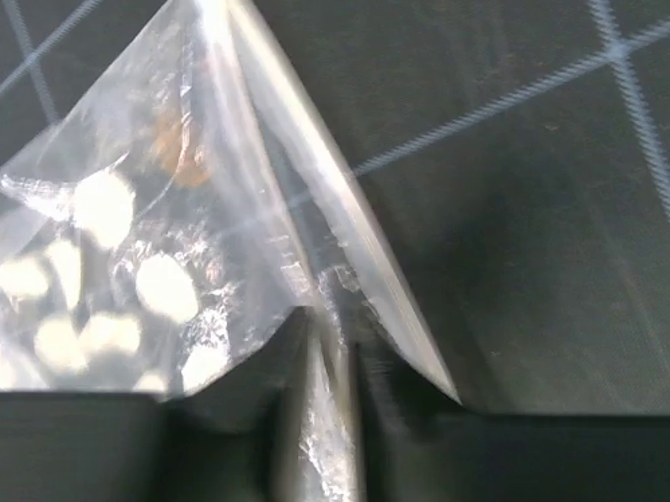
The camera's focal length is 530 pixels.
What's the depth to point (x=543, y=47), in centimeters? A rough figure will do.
~14 centimeters.

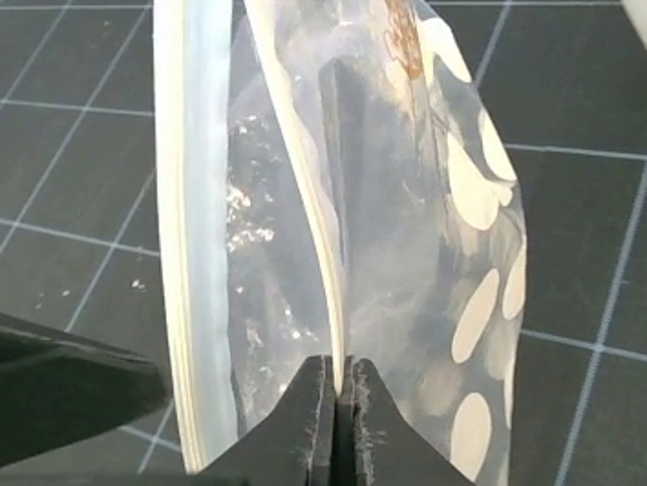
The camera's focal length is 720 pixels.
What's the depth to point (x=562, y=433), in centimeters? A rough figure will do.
~31 centimeters.

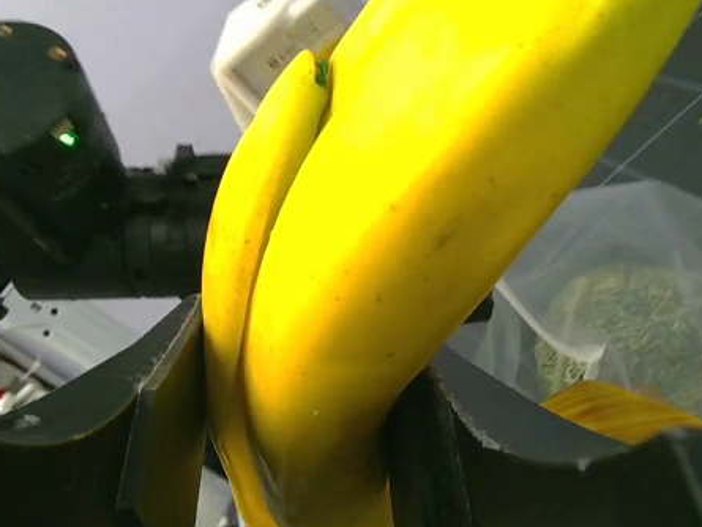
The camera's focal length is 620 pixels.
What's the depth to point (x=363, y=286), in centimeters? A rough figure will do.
~8 centimeters.

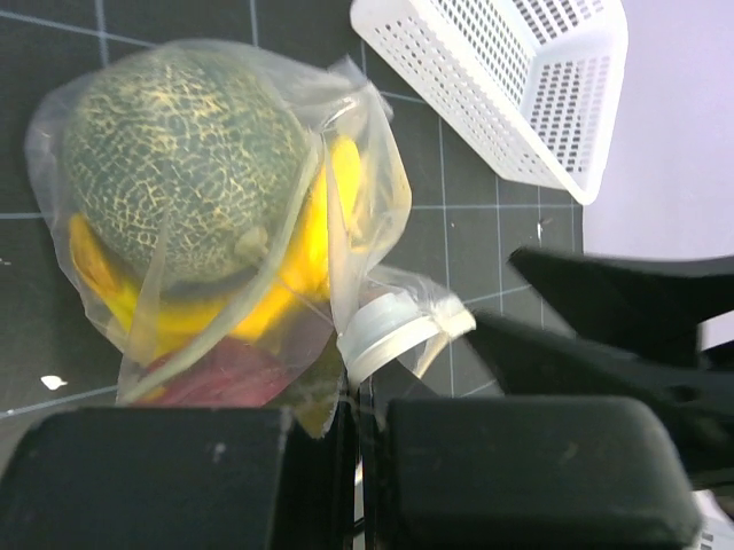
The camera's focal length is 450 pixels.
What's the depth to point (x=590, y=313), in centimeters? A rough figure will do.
~22 centimeters.

